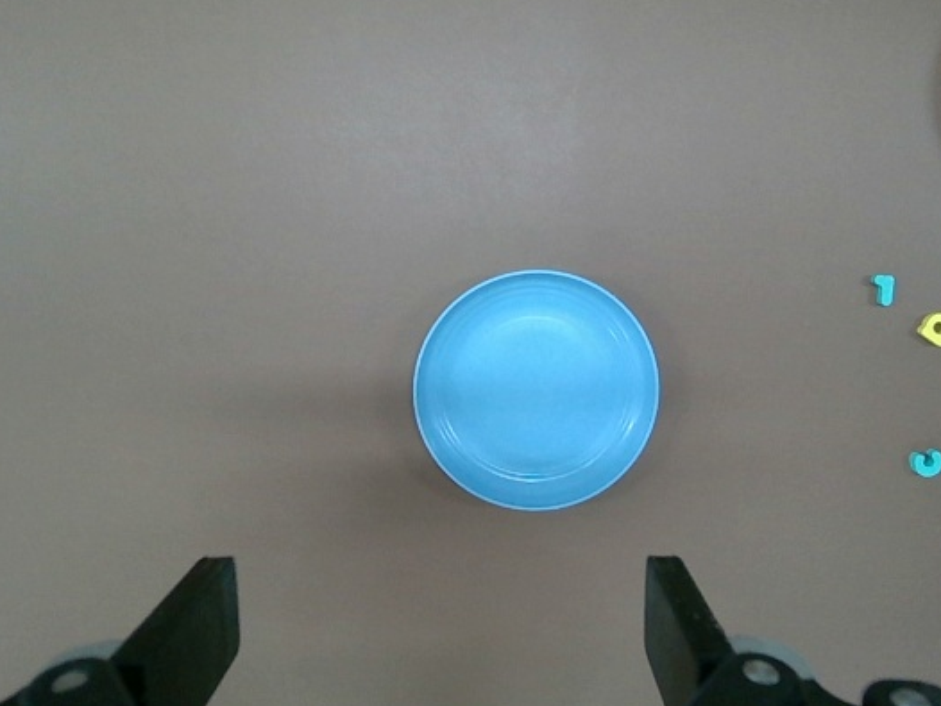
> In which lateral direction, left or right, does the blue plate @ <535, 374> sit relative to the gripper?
right
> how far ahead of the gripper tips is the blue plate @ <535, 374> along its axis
40.8 cm
